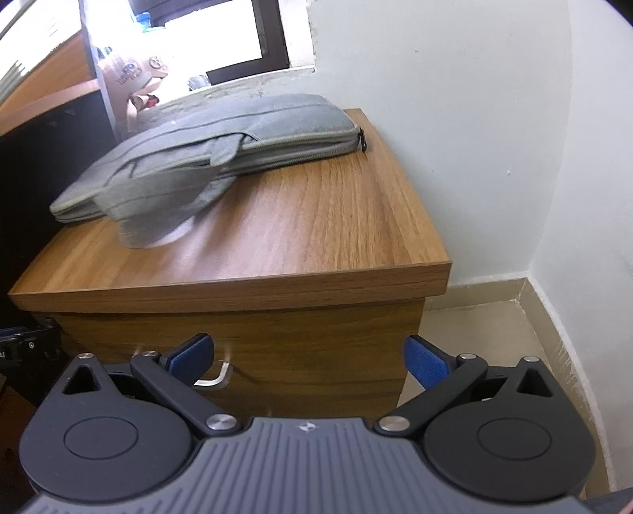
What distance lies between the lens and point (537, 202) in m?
0.559

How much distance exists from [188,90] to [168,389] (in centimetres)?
76.7

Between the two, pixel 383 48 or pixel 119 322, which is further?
pixel 383 48

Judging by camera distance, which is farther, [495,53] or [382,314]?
[495,53]

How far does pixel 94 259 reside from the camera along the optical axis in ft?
0.650

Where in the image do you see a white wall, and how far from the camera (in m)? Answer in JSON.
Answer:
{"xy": [474, 119], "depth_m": 0.463}

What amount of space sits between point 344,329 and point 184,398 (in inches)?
5.04

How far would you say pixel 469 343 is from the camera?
696mm

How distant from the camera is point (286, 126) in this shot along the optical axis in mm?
263

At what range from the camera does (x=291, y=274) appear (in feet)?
0.487

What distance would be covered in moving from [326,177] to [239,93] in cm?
36.9

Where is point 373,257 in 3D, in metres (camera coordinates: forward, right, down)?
(0.149, 0.034, -0.004)

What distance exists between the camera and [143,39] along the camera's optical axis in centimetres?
46.0

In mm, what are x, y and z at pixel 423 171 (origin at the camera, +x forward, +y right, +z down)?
(551, 237, -194)

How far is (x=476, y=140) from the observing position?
49.3 centimetres

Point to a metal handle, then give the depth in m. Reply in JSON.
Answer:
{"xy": [218, 379], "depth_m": 0.207}

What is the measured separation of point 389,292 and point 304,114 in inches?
8.93

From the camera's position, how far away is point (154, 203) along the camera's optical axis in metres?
0.177

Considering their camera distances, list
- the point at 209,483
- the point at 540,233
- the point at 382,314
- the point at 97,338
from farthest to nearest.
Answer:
the point at 540,233 > the point at 97,338 > the point at 382,314 > the point at 209,483
